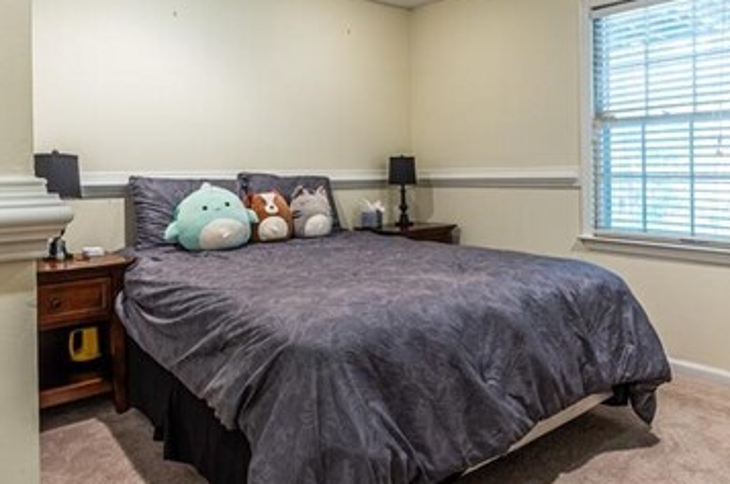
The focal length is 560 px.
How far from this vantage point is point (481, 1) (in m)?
3.93

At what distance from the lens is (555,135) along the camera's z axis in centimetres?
357

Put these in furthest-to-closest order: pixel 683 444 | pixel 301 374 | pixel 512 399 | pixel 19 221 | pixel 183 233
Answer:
pixel 183 233 → pixel 683 444 → pixel 512 399 → pixel 301 374 → pixel 19 221

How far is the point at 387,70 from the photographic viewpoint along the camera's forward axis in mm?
4442

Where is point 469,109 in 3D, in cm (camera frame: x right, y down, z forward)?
(78, -100, 411)

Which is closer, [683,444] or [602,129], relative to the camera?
[683,444]

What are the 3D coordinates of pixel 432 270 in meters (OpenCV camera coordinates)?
(0.28, 0.11, 2.33)

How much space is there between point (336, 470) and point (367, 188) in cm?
313

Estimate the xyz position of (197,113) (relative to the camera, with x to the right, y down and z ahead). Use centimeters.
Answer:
(-104, -82, 351)

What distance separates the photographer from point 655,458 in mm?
2244

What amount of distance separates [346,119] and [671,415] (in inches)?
111

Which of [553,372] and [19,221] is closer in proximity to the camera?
[19,221]

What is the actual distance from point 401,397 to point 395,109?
329 centimetres

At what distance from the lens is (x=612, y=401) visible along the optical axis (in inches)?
95.8

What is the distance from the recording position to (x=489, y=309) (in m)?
1.91

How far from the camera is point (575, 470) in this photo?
7.14 feet

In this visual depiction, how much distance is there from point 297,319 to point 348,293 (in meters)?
0.31

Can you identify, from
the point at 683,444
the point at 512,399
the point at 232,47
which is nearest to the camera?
the point at 512,399

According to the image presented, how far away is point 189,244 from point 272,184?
792mm

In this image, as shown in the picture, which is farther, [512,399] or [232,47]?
[232,47]

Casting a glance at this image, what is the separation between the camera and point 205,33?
138 inches

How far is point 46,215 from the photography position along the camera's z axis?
2.66ft

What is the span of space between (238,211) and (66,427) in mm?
1271
